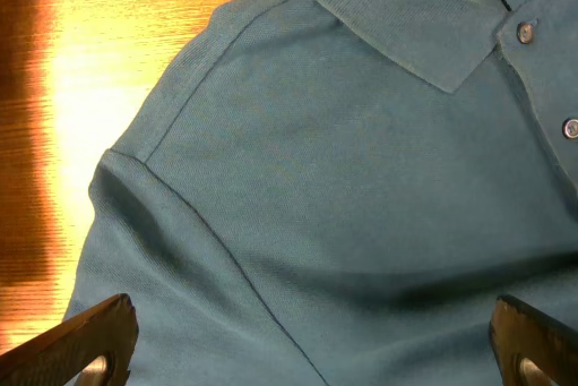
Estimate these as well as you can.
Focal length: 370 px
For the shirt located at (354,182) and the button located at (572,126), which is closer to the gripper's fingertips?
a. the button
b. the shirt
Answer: b.
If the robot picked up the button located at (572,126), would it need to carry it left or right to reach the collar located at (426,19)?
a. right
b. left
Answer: b.
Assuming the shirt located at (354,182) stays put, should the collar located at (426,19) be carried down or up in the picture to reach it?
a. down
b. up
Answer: a.
